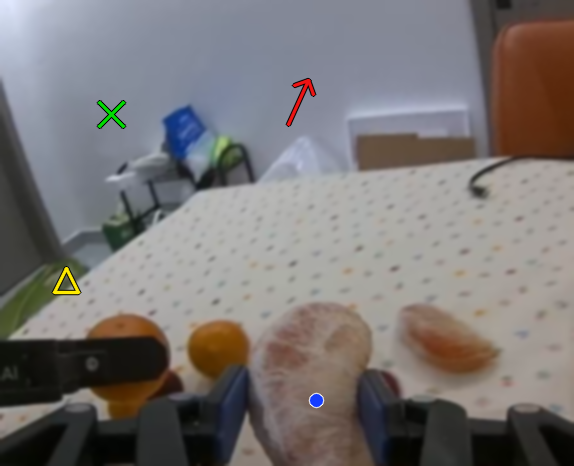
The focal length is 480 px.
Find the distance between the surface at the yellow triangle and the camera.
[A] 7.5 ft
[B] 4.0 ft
A

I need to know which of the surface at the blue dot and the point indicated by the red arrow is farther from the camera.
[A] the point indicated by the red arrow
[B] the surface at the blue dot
A

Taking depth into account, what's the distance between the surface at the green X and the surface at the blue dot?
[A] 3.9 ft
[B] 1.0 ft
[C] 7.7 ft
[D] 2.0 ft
C

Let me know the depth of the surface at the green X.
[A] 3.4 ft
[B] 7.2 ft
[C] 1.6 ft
B

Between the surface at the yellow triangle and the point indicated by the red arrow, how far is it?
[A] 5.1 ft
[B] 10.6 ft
A

